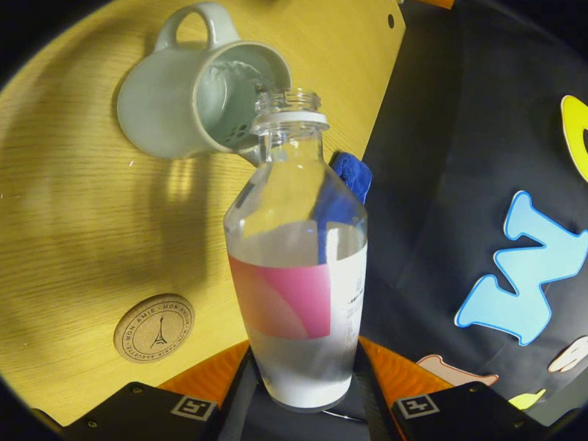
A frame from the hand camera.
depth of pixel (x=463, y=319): 37.7 cm
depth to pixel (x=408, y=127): 42.3 cm
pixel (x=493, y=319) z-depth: 34.1 cm
